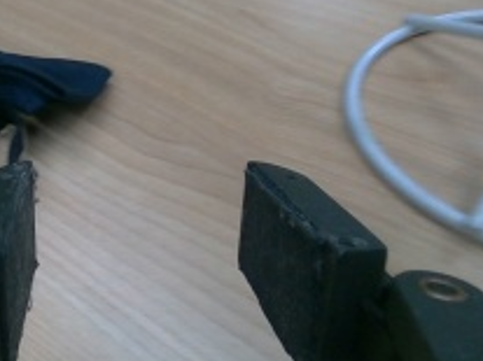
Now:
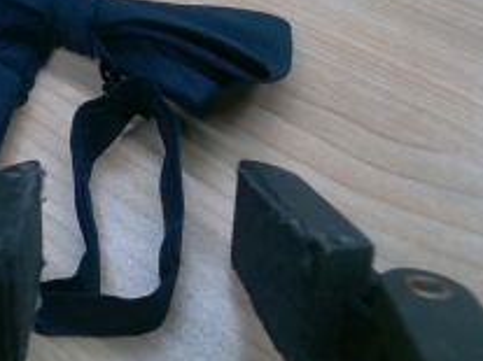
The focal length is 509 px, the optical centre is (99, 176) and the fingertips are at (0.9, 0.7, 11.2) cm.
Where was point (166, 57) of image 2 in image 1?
[20, 86]
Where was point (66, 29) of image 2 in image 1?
out of view
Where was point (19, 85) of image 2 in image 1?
out of view
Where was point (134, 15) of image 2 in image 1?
[3, 62]
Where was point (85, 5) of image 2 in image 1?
out of view
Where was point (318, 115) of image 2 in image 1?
[117, 123]
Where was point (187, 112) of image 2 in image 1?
[38, 121]
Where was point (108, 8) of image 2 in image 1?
out of view
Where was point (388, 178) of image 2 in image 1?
[148, 158]
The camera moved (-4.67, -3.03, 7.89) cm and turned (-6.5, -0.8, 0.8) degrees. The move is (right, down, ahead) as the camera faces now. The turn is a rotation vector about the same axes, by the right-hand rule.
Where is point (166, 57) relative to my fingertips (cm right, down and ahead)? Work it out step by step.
Same point in image 1: (20, 86)
Lens distortion: small
Corrected for the turn = (20, 86) rotated by (6.5, 0.8, -0.8) degrees = (24, 26)
Parallax in x = 24 − 166 = -142 px
Pixels from centre = 24 − 99 = -75 px
Depth = (focal length × move right − pixels from centre × move ahead) ÷ parallax = (509 × (-4.67) − (-75) × 7.89) ÷ (-142) = (-2377.03 − (-591.75)) ÷ (-142) = -1785.28 ÷ (-142) = 12.6 cm
Right of the camera = (x − centre x) × depth ÷ focal length = (166 − 99) × 12.6 ÷ 509 = 1.7 cm
Down from the camera = (y − centre y) × depth ÷ focal length = (57 − 176) × 12.6 ÷ 509 = -2.9 cm
Offset = (right, down, depth) − fingertips = (1.7, -2.9, 12.6) − (0.9, 0.7, 11.2) = (0.8, -3.6, 1.4) cm
Would the fingertips close on that exact spot? no
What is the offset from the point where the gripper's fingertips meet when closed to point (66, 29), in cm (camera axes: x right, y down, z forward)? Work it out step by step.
Same point in image 1: out of view, so can't triangulate
Depth by eye ≈ 14.4 cm
Right of the camera = (x − centre x) × depth ÷ focal length = (66 − 99) × 14.4 ÷ 509 = -0.9 cm
Down from the camera = (y − centre y) × depth ÷ focal length = (29 − 176) × 14.4 ÷ 509 = -4.2 cm
Offset = (right, down, depth) − fingertips = (-0.9, -4.2, 14.4) − (0.9, 0.7, 11.2) = (-1.8, -4.9, 3.2) cm
Would the fingertips close on that exact spot? no
